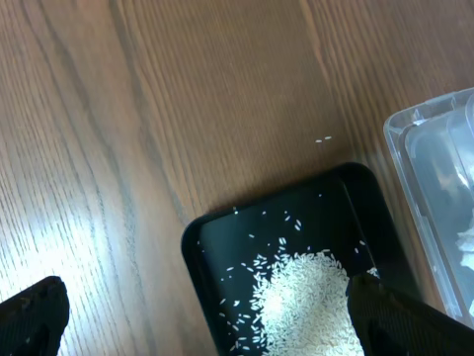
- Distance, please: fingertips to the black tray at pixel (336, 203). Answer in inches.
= 10.3
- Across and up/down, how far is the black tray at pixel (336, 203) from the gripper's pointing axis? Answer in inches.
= right: 5.1; down: 3.6
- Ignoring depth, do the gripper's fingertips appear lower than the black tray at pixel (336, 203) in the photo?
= yes
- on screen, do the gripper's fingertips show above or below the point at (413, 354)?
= above
